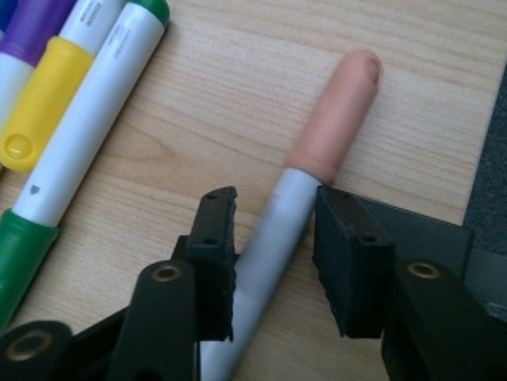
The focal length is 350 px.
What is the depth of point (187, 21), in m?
0.132
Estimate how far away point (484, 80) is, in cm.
12.2
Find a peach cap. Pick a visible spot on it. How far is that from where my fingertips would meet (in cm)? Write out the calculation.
Where the fingertips would meet: at (274, 210), depth ≈ 11.2 cm
Peach cap: at (336, 119), depth ≈ 11.4 cm
Forward = object depth − fingertip depth = 11.4 − 11.2 = 0.2 cm
Right of the fingertips ≈ 2.1 cm
Down from the fingertips ≈ -3.0 cm
Straight-line distance = √(forward² + right² + down²) = √(0.2² + 2.1² + (-3.0)²) = 3.7 cm
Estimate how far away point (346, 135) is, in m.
0.114
